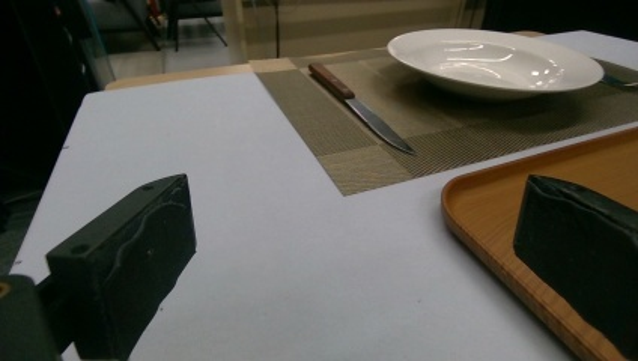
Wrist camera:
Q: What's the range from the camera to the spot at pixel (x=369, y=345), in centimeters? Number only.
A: 14.0
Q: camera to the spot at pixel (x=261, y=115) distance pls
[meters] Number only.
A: 0.313
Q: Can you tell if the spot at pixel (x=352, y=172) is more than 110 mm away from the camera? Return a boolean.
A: True
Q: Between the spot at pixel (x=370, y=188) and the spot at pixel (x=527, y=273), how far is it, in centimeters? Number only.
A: 10.2
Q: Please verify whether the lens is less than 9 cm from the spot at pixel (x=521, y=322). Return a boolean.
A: False
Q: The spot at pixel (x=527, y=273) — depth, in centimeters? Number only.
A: 16.3
